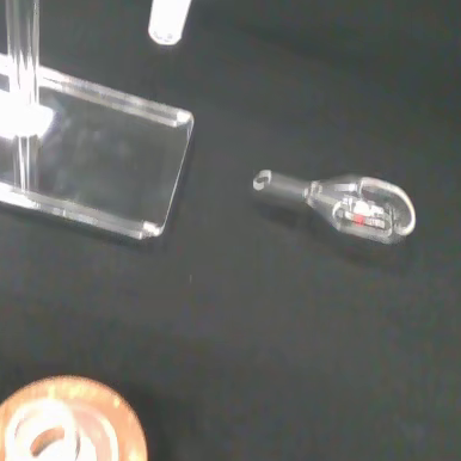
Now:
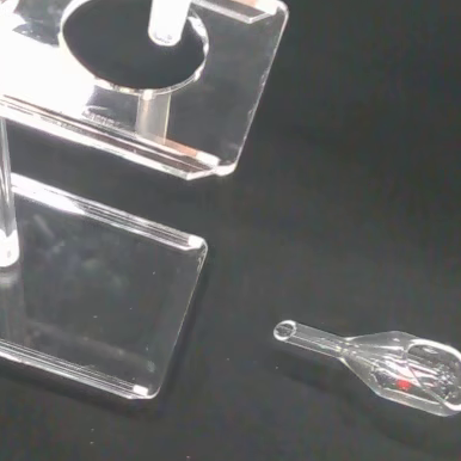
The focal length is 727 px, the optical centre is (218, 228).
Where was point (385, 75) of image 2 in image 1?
out of view
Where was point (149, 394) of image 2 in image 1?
[156, 231]
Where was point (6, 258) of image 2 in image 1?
[27, 128]
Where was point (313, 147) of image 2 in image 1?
[274, 43]
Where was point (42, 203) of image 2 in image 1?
[55, 87]
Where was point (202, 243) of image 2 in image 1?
[189, 118]
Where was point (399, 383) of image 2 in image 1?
[355, 218]
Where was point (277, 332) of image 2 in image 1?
[256, 183]
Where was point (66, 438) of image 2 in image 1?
[91, 264]
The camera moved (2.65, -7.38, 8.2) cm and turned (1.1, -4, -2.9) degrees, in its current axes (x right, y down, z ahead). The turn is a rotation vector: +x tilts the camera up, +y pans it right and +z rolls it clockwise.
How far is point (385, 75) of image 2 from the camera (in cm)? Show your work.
Same point in image 1: out of view, so can't triangulate
Estimated depth ≈ 50.9 cm
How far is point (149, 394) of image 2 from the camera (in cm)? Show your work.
Same point in image 1: (156, 231)
Lens distortion: small
Corrected for the turn = (156, 231) rotated by (-1.1, 4, 2.9) degrees = (206, 243)
Shift in y = 243 - 394 = -151 px
Pixels from centre = 243 - 228 = 15 px
Depth = (focal length * move down - pixels from centre * move ahead) / shift = (727 * (-7.38) - 15 * 8.2) / (-151) = (-5365.26 - 123) / (-151) = -5488.26 / (-151) = 36.3 cm
